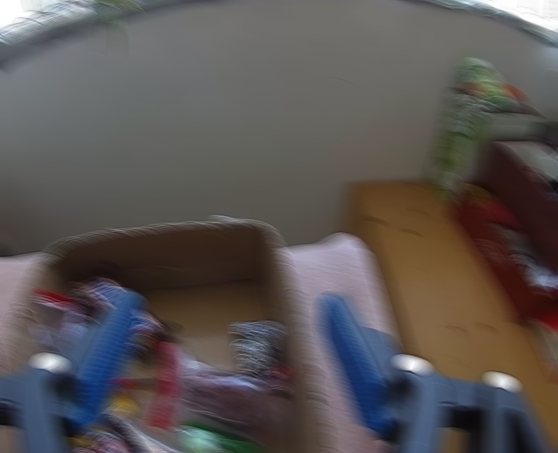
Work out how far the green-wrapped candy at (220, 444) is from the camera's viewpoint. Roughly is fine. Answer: 0.15 m.
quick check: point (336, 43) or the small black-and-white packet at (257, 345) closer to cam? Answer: The small black-and-white packet at (257, 345).
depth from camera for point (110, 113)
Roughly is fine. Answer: 0.57 m.
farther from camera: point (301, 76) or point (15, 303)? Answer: Point (301, 76).
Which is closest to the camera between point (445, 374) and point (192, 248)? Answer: Point (192, 248).
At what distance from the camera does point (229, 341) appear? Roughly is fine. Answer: 0.23 m.
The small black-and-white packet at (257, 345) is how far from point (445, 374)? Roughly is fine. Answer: 0.40 m.
